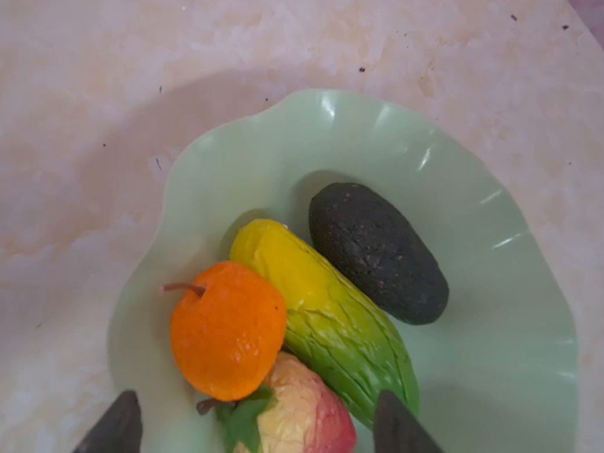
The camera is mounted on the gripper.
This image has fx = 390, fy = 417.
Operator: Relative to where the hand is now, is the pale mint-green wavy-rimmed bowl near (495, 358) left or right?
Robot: I'd say right.
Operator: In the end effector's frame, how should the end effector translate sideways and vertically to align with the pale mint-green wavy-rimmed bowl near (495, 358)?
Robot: Move 13.4 cm to the right and 8.7 cm down.
